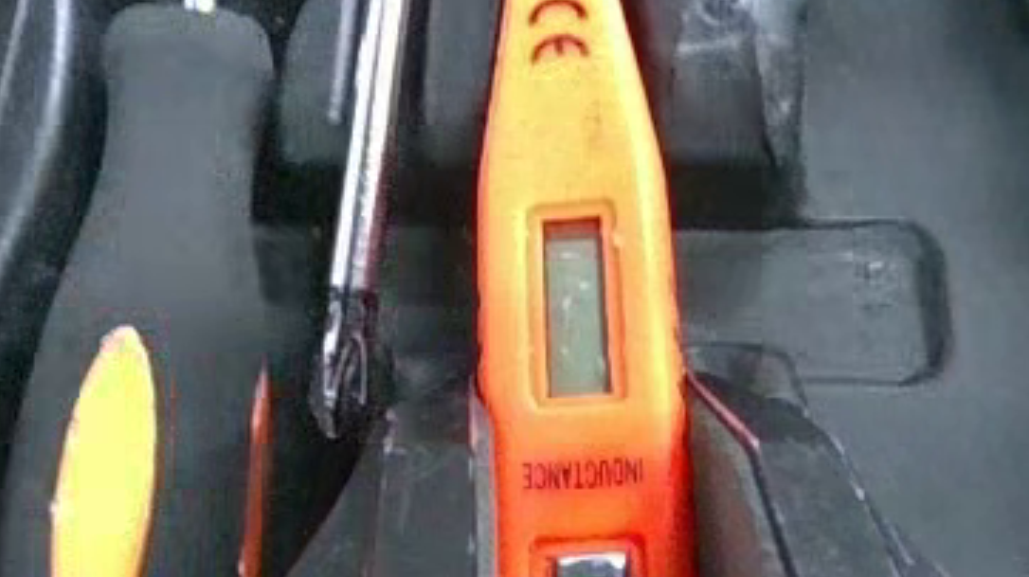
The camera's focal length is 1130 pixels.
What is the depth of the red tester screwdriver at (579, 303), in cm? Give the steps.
Physical size: about 1.5 cm
Edge pixels: (481, 308), (674, 299)
Size in pixels = sqrt((674 - 481)^2 + (308 - 299)^2) = 193 px
Depth = focal length * physical size / size in pixels = 1130 * 1.5 / 193 = 8.8 cm
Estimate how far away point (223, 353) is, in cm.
10.0
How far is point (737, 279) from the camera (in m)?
0.12
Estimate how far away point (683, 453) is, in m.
0.09
